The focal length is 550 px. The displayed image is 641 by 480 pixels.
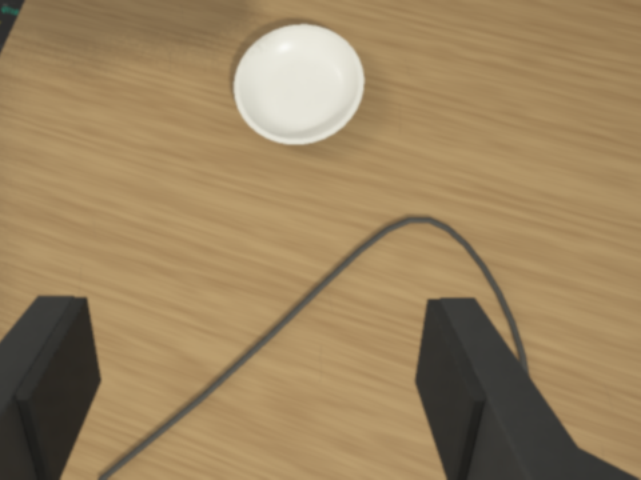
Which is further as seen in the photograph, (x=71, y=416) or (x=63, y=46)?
(x=63, y=46)

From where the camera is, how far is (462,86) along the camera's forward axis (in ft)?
1.13

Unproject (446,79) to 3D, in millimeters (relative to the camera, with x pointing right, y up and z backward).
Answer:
(77, 99, -345)

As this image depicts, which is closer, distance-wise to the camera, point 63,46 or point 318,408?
point 318,408

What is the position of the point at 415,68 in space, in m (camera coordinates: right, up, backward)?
(0.059, 0.106, -0.347)

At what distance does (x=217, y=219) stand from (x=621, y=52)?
0.26 meters

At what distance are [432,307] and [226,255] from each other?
242 mm

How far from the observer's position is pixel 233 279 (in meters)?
0.33

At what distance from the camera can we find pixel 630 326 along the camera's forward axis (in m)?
0.31

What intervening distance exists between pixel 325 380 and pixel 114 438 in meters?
0.12

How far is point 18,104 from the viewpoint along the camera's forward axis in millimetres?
356

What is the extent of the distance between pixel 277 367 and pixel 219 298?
0.172ft

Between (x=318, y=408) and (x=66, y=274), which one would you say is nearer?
(x=318, y=408)

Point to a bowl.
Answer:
(298, 84)

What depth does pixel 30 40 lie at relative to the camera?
36.6cm

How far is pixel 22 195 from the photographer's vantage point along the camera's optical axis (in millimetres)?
343

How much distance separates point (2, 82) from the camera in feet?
1.18

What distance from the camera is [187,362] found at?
316 mm
